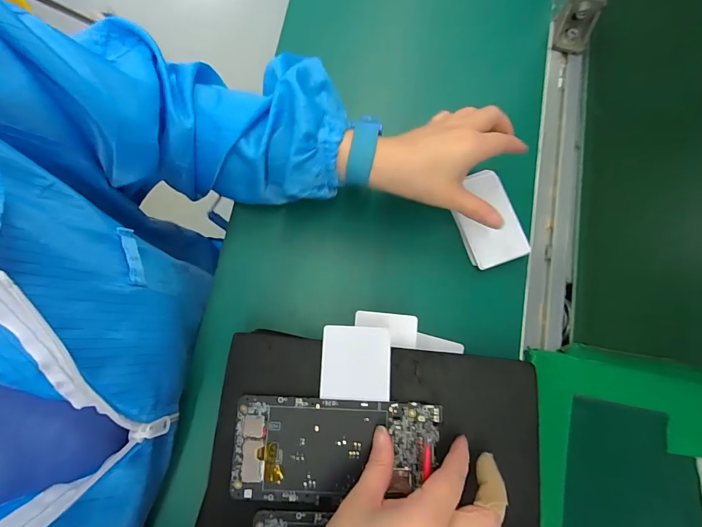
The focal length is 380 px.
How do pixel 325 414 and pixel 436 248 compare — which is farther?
pixel 436 248

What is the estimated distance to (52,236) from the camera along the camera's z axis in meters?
0.202

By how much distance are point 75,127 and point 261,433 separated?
239mm

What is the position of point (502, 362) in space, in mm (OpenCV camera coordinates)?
(124, 81, 308)

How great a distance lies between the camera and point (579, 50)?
0.428 meters

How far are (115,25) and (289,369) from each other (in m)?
0.305

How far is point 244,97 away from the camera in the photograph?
0.996 ft

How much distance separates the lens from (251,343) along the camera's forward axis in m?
0.312

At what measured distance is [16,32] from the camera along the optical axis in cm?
18.8

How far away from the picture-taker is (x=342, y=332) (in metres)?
0.307

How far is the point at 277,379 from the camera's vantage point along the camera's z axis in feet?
0.989

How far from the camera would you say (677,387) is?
0.351 m

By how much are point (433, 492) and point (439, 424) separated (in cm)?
6.6

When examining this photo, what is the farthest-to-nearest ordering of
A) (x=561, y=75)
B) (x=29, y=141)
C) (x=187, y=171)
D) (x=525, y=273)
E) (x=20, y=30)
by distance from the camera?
(x=561, y=75)
(x=525, y=273)
(x=187, y=171)
(x=29, y=141)
(x=20, y=30)

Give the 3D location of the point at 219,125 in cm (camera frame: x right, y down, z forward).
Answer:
(-10.2, -10.7, 29.1)

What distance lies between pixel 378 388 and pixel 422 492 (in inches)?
3.23

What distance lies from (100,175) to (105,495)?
0.200 metres

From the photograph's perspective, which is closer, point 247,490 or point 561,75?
point 247,490

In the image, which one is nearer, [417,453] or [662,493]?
[417,453]

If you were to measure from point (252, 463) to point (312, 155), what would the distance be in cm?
23.9

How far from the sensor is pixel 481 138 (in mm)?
316

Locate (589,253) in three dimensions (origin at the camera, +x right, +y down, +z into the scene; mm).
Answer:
(461, -19, 728)

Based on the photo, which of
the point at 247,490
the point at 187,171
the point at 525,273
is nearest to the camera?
the point at 247,490
